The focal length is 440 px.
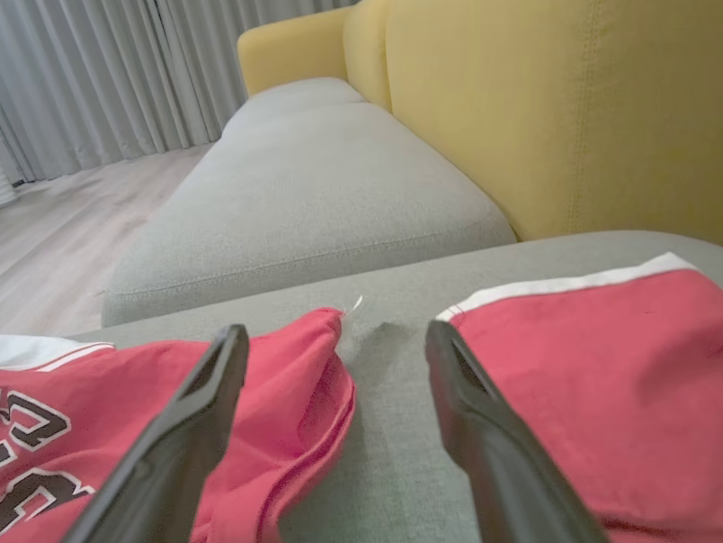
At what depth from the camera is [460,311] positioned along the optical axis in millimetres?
260

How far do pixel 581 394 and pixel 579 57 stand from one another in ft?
1.301

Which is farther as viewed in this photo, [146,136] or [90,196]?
[146,136]

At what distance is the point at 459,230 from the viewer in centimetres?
55.3

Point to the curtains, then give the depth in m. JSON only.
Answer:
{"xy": [114, 49], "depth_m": 3.109}

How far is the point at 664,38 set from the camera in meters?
0.429

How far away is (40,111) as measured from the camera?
10.455 feet

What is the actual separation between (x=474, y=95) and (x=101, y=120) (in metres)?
3.475

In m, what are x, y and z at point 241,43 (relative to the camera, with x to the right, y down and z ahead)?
(-0.680, -1.285, 2.533)

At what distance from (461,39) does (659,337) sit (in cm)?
65.5

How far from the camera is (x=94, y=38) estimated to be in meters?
3.056

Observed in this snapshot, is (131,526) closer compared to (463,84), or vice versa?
(131,526)

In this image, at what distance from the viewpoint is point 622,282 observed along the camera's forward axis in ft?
0.856

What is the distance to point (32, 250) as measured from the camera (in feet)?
5.967

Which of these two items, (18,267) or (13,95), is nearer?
(18,267)

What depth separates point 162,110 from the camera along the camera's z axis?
3.322 meters

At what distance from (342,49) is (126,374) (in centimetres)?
256.4

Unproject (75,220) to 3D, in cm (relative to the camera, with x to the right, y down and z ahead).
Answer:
(-144.7, -26.2, 215.3)
